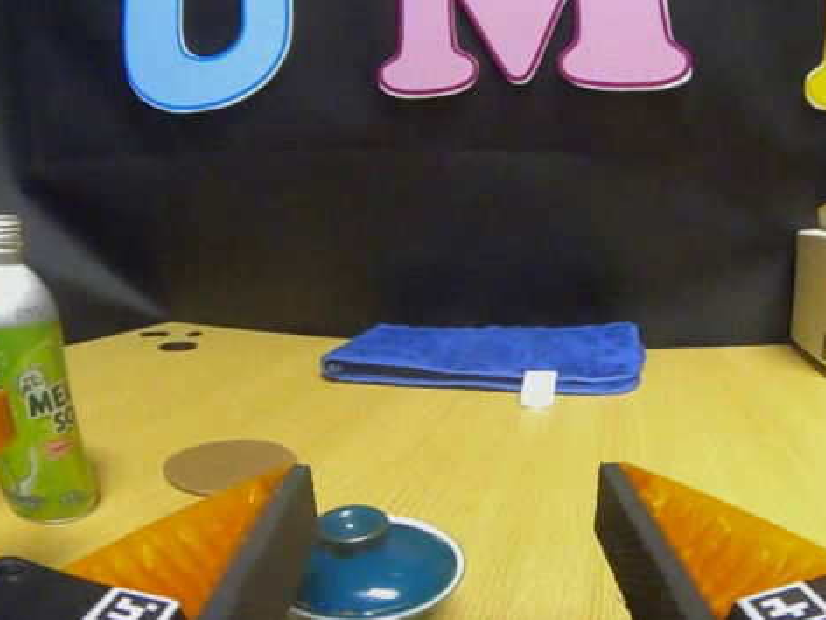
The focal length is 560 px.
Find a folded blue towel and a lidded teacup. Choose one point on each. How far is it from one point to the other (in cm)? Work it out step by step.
Folded blue towel: at (487, 356), depth ~ 60.4 cm
Lidded teacup: at (375, 578), depth ~ 14.9 cm
Offset across the image ~ 6.6 cm
Depth offset = 60.4 - 14.9 = 45.5 cm
Distance = sqrt(offset across the image**2 + depth offset**2) = sqrt(6.6**2 + 45.5**2) = 46.0 cm
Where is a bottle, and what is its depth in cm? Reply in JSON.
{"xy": [28, 398], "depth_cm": 21.1}
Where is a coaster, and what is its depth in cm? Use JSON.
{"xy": [228, 465], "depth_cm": 34.4}
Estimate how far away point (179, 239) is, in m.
0.797
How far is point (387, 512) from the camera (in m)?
0.294
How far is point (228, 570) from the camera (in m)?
0.083
